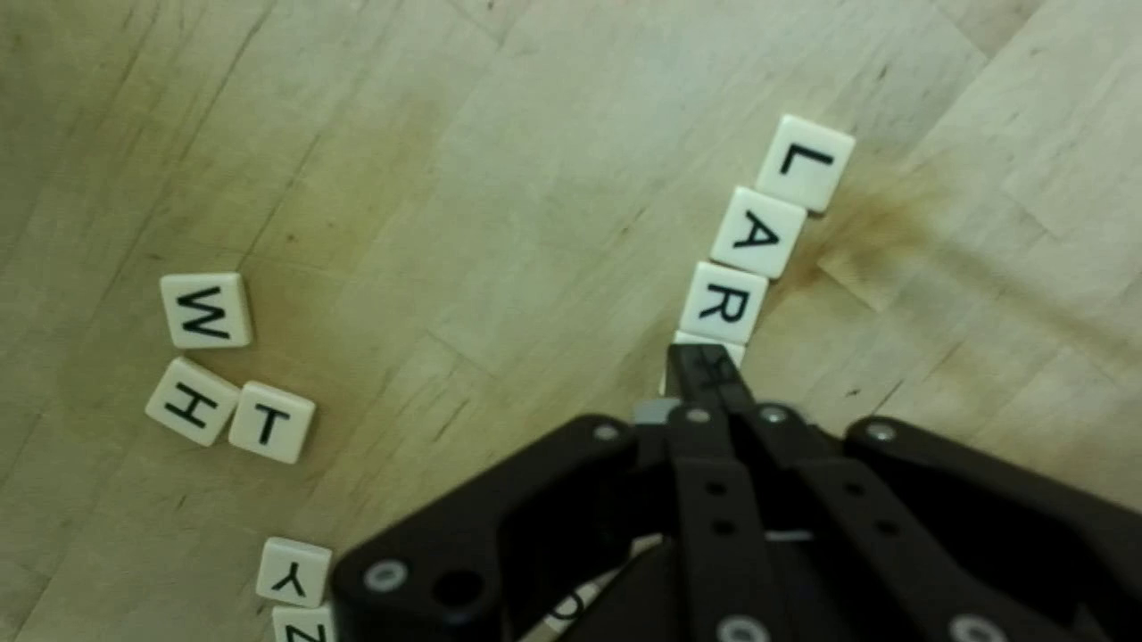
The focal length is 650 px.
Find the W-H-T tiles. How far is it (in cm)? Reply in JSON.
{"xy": [205, 312], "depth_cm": 16.4}
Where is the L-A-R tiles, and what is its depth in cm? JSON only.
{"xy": [757, 233], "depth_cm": 16.1}
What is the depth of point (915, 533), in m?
0.087
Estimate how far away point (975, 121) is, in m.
0.157
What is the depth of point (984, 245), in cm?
16.6
